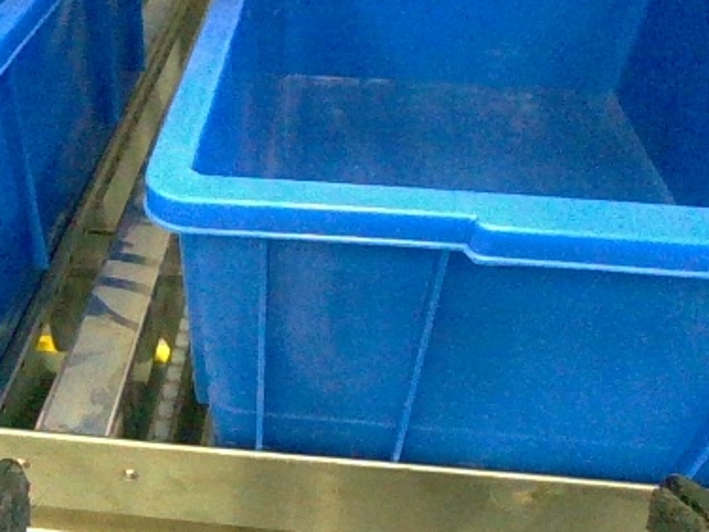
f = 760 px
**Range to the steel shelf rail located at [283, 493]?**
Approximately 34.2 centimetres

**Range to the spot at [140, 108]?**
Approximately 60.6 centimetres

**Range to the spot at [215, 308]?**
Approximately 30.7 centimetres

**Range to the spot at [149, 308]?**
Approximately 44.4 centimetres

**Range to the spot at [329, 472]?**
Approximately 33.3 centimetres

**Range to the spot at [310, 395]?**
Approximately 34.5 centimetres

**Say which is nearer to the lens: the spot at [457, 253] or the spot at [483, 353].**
The spot at [457, 253]

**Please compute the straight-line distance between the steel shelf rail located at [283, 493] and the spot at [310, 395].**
Approximately 4.7 centimetres

